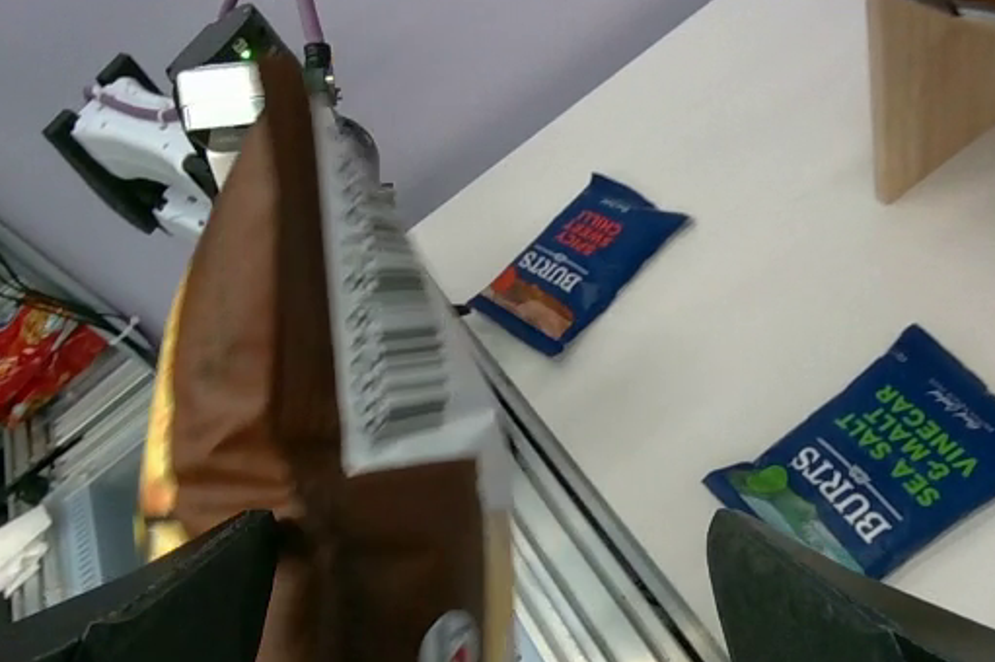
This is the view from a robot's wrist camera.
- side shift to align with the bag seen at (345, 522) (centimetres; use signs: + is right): -2.7
